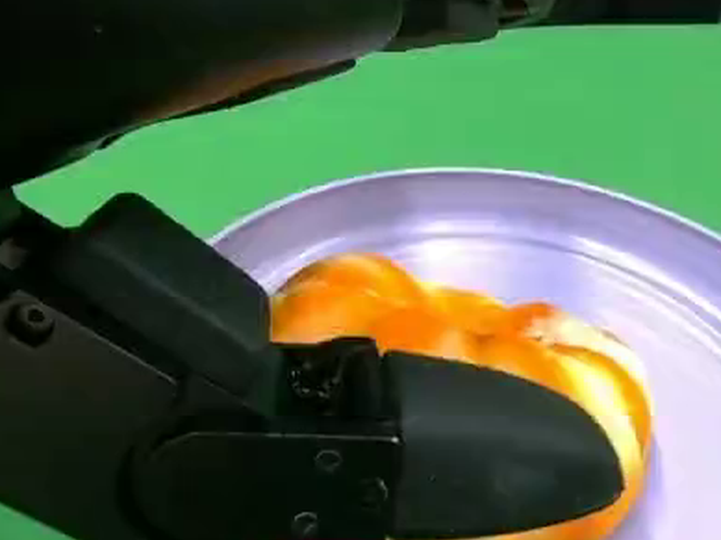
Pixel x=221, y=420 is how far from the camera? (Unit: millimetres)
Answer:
Approximately 93 millimetres.
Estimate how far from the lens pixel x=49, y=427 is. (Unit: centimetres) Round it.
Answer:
I'd say 9 centimetres.
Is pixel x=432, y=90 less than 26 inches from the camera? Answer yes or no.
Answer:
Yes.
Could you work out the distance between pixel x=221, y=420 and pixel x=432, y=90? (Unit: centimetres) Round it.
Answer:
Estimated: 31 centimetres.
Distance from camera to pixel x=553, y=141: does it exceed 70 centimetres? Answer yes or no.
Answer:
No.
